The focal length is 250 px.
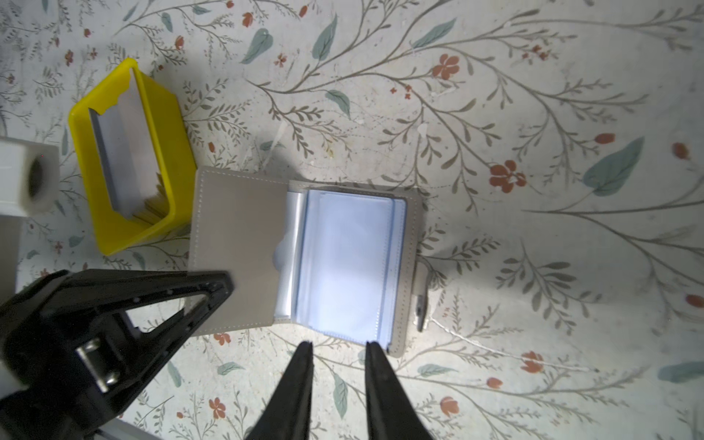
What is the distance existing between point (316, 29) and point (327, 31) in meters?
0.010

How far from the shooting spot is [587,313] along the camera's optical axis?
138 mm

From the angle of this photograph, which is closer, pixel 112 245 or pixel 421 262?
pixel 421 262

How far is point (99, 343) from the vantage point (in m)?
0.127

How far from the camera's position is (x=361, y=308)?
17.8 centimetres

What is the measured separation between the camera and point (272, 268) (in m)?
0.190

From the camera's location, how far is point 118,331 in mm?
140

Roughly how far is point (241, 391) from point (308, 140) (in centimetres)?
20.9

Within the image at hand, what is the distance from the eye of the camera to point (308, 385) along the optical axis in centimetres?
7.7

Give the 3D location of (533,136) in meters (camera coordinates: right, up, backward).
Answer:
(0.114, 0.043, -0.145)

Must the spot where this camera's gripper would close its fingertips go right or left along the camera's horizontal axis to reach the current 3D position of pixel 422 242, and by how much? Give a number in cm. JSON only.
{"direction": "right", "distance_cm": 5.6}

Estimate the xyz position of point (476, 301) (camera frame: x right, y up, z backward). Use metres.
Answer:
(0.086, -0.051, -0.156)

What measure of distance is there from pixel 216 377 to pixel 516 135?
0.294 metres

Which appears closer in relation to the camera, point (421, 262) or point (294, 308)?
point (421, 262)

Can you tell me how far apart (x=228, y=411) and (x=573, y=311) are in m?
0.270

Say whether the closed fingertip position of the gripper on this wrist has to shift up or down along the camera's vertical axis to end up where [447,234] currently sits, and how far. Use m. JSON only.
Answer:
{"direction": "up", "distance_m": 0.038}

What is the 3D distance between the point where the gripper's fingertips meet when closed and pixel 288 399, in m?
0.032

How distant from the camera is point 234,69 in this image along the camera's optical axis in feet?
0.700

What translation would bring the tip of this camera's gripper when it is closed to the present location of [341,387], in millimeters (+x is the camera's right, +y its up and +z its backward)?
(2, -71, -91)

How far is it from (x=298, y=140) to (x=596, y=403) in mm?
240

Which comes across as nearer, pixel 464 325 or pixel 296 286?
pixel 464 325

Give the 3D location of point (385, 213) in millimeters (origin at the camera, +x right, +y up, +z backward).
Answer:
(31, 1, -172)

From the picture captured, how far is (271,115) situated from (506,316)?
0.701 feet

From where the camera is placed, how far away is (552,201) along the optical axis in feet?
0.467

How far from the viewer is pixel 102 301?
0.123 m
